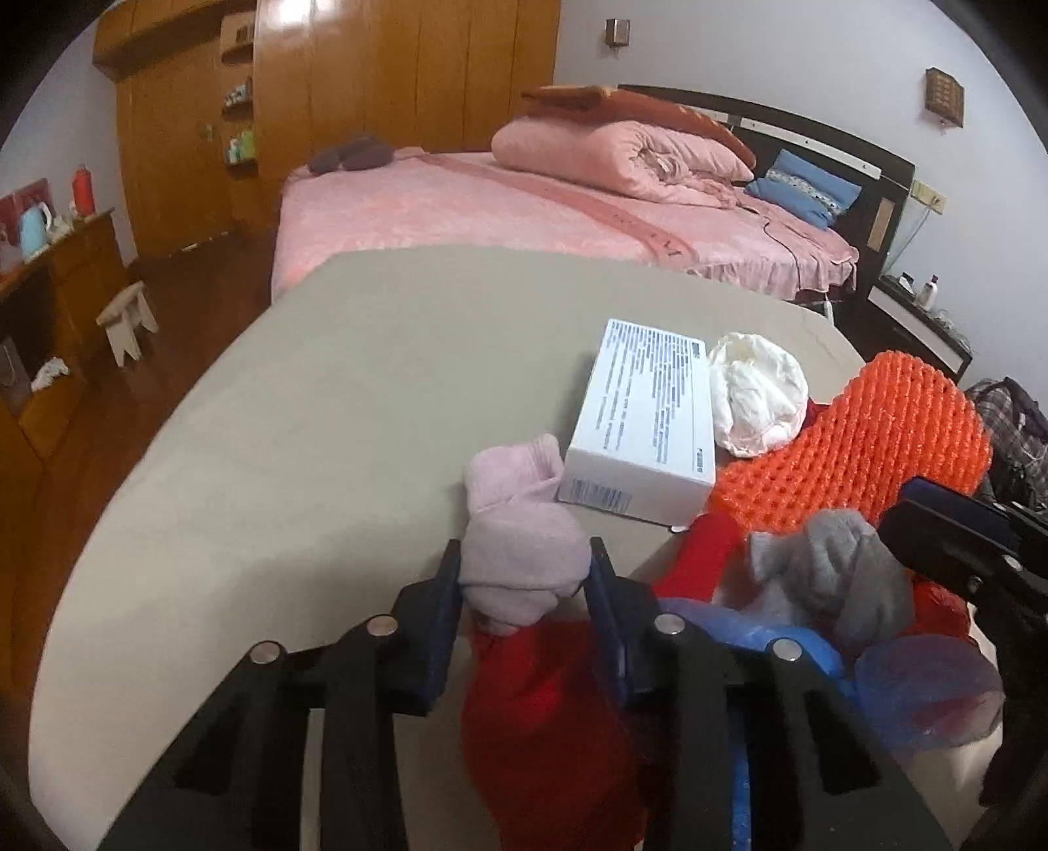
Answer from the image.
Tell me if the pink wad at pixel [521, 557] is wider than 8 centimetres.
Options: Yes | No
No
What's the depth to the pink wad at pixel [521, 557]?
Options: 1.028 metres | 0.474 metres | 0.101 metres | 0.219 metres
0.101 metres
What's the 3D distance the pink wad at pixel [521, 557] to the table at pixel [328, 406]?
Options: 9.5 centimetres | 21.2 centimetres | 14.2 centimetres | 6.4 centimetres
14.2 centimetres
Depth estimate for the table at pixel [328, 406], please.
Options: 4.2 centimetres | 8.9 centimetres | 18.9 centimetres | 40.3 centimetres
18.9 centimetres
